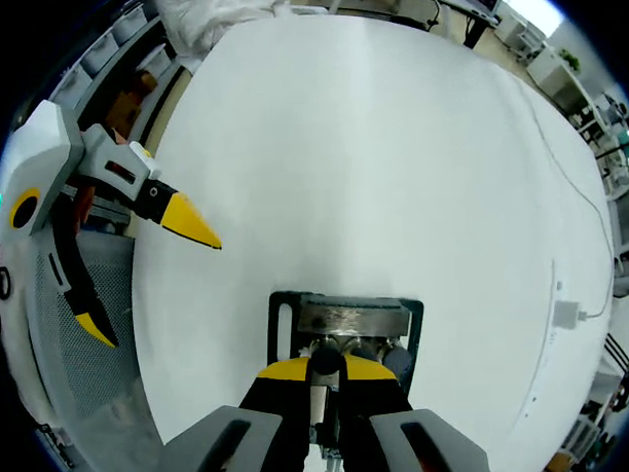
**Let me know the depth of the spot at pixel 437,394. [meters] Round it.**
0.16 meters

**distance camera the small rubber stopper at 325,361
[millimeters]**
104 millimeters

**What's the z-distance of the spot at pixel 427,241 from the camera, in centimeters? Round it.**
19 centimeters

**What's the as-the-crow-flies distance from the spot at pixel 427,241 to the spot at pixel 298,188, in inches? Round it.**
5 inches

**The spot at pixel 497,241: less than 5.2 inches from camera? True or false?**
false

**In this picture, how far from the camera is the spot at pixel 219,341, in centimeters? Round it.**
18 centimeters

